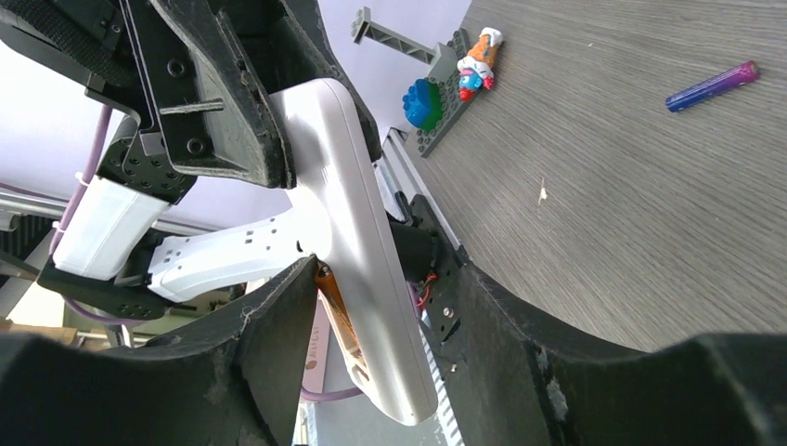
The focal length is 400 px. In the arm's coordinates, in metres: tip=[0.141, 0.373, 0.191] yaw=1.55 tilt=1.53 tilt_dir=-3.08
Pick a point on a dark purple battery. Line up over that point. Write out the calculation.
Dark purple battery: pixel (744, 73)
Spot straight below the gripper: (387, 269)
Offset right in the image ≈ 0.091 m
Offset up in the image ≈ 0.116 m
Image right, in the arm's axes = (cos(yaw), sin(yaw)) = (cos(1.55), sin(1.55)) = (0.021, 1.000)
Image up, in the arm's axes = (-sin(yaw), cos(yaw)) = (-1.000, 0.021)
Move = offset right × image right + offset up × image up = 0.091 × (0.021, 1.000) + 0.116 × (-1.000, 0.021) = (-0.114, 0.093) m
Target = tip + move = (0.141, 0.373) + (-0.114, 0.093) = (0.027, 0.466) m
Distance to move = √((-0.114)² + 0.093²) = 0.147 m
Lined up before moving (within 0.02 m)? 0.147 ≥ 0.02, so no
